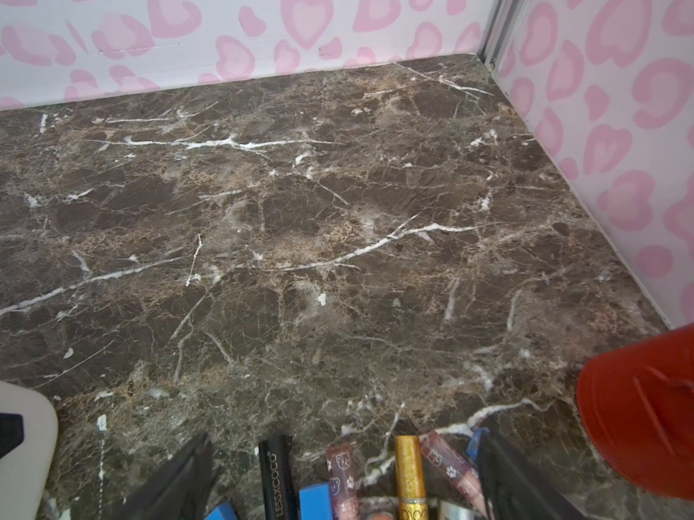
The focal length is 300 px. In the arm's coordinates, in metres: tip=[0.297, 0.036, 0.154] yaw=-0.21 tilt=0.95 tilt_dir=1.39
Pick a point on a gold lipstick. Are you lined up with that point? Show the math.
Gold lipstick: at (408, 451)
Where the gripper would land if lowered vertically: (350, 425)
Gap right in the image ≈ 0.040 m
Gap up in the image ≈ -0.014 m
Image right, in the arm's axes = (cos(yaw), sin(yaw)) = (cos(-0.21), sin(-0.21)) = (0.978, -0.208)
Image up, in the arm's axes = (-sin(yaw), cos(yaw)) = (0.208, 0.978)
Move = gap right × image right + gap up × image up = 0.040 × (0.978, -0.208) + (-0.014) × (0.208, 0.978) = (0.036, -0.022) m
New position = tip + move = (0.297, 0.036) + (0.036, -0.022) = (0.333, 0.014) m
Length of the move = √(0.036² + (-0.022)²) = 0.042 m
Lined up (within 0.02 m)? 0.042 ≥ 0.02, so no
